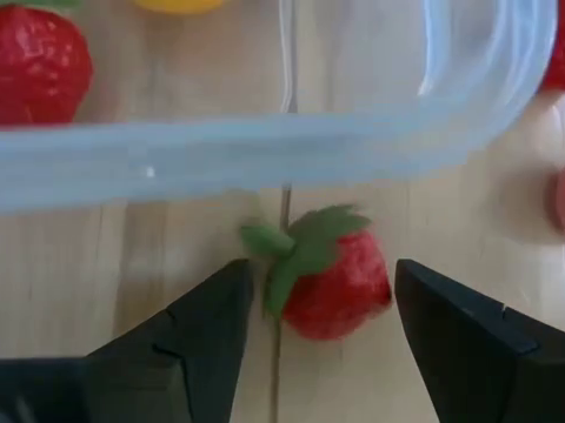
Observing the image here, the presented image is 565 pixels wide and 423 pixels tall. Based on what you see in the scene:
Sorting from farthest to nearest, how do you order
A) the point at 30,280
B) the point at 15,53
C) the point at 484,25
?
the point at 484,25 → the point at 30,280 → the point at 15,53

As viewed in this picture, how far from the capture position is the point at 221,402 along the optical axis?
7.8cm

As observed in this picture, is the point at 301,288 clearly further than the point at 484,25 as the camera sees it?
No

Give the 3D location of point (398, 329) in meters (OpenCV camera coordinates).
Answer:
(0.035, 0.035, 0.113)

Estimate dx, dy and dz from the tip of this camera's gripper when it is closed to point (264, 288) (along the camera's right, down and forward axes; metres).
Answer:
(-0.020, 0.003, 0.001)

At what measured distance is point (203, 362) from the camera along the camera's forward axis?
0.213ft

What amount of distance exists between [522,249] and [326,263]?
0.070 m

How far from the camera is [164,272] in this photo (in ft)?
0.348

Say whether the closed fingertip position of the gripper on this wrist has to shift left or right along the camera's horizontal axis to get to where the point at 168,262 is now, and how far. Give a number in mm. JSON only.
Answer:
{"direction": "left", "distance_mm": 46}

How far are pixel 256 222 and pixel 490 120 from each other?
84 mm

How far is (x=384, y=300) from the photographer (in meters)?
0.103

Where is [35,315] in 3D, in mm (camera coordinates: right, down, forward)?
(-64, 27, 101)

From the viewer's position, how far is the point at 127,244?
106 millimetres

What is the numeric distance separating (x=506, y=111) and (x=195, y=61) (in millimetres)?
102

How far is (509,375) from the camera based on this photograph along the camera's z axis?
60mm

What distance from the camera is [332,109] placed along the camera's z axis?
0.117 metres

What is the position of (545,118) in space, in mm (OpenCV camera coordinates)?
(90, -32, 128)

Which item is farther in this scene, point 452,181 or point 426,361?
point 452,181

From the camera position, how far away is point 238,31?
0.115 metres

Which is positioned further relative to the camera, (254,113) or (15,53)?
(254,113)

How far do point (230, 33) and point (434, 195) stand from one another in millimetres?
80

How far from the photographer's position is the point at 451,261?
0.387 ft

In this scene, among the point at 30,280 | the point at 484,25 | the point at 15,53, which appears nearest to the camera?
the point at 15,53

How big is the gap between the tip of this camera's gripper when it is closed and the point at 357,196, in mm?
26

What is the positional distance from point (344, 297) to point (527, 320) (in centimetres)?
4.2

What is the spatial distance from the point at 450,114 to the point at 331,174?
45mm

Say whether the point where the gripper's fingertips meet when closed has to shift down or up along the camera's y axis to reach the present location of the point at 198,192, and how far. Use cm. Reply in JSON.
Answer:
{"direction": "up", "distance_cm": 2.4}
